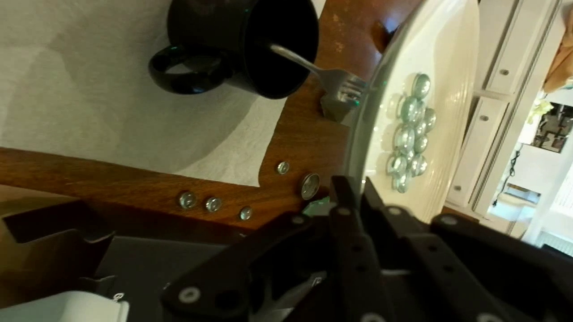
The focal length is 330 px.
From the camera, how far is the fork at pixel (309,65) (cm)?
Around 25.9 cm.
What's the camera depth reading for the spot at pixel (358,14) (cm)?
Around 45.8 cm.
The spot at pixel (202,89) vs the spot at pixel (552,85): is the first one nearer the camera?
Yes.
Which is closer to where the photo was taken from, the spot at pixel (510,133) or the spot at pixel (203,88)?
The spot at pixel (203,88).
